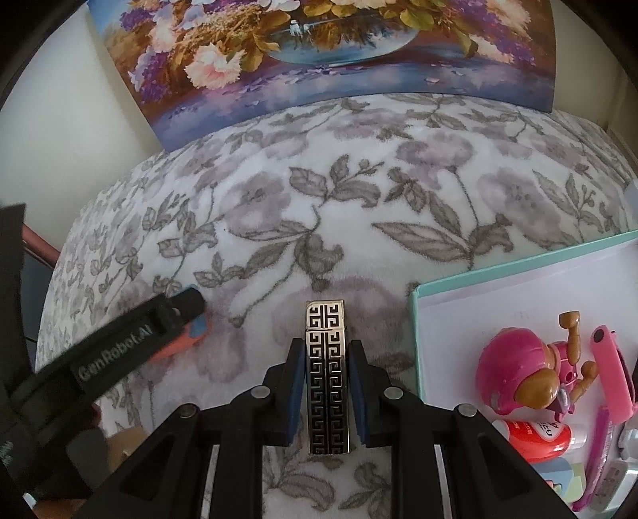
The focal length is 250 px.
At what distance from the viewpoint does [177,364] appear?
0.15 meters

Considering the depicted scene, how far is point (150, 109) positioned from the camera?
0.23 m

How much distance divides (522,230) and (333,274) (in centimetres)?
13.6

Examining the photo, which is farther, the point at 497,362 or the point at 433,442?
the point at 497,362

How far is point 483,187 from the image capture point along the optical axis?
0.473 ft

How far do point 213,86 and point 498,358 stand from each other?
382mm

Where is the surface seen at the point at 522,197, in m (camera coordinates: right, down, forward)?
(0.151, -0.063, 0.133)

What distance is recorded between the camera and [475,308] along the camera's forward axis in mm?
115

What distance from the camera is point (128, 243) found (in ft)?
0.77

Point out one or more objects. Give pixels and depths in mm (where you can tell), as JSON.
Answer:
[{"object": "patterned lighter", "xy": [327, 375], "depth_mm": 110}, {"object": "floral blanket", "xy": [359, 224], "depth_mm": 156}, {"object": "tray", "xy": [499, 288], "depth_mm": 112}, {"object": "flower painting", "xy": [339, 52]}]

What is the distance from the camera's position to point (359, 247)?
0.490 ft

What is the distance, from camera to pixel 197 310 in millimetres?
141

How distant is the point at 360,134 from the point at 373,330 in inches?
6.83

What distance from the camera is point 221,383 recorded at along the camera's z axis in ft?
0.45

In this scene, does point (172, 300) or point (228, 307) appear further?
point (228, 307)

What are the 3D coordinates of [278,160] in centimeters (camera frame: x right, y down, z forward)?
(-4.1, -11.2, 20.5)

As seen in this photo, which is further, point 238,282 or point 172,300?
point 238,282

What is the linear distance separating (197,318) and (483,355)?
0.529 ft
